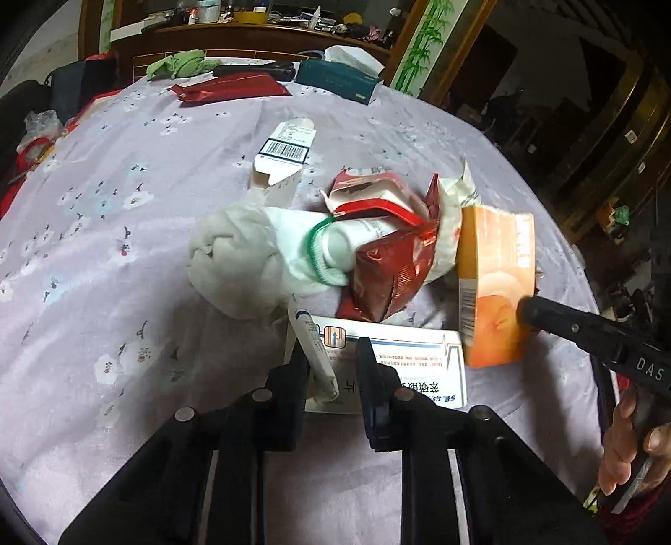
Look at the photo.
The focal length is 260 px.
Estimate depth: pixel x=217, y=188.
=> 18.0 centimetres
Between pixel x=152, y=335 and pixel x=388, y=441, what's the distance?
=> 12.5 centimetres
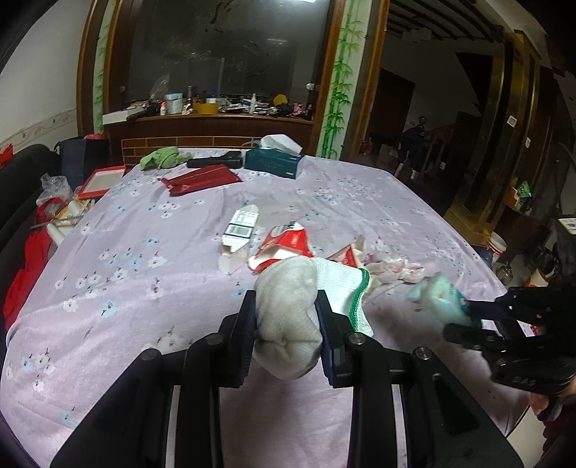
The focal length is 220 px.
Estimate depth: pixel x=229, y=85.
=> 95.6 centimetres
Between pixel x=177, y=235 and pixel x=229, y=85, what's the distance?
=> 105.3 centimetres
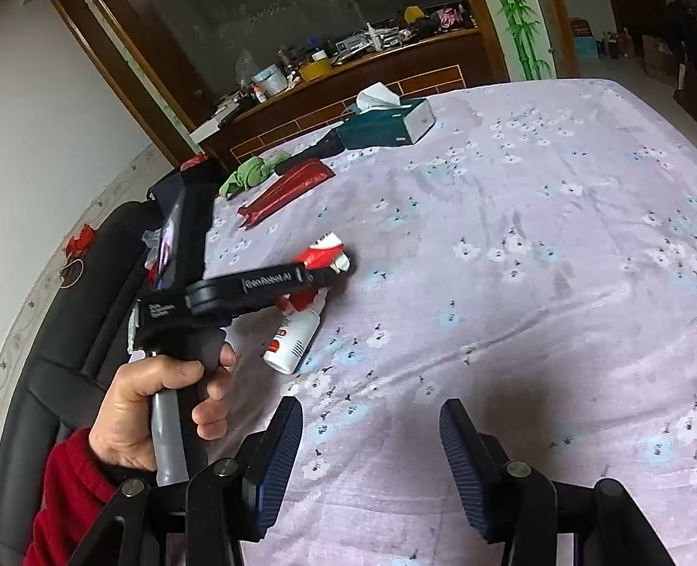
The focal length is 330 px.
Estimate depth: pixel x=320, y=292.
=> 29.9 centimetres
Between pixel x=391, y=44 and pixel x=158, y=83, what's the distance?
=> 100.2 centimetres
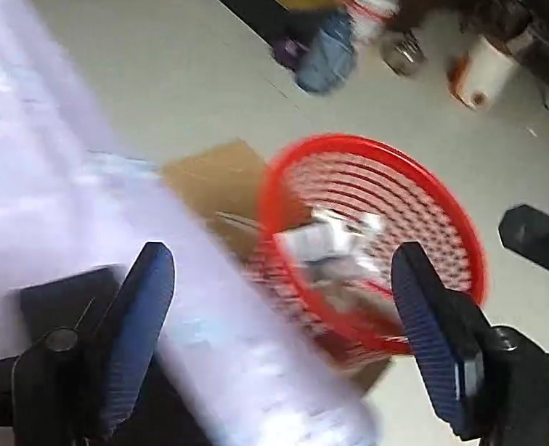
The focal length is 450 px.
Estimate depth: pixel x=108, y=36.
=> 160.7 centimetres
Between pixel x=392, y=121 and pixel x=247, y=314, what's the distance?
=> 184.7 centimetres
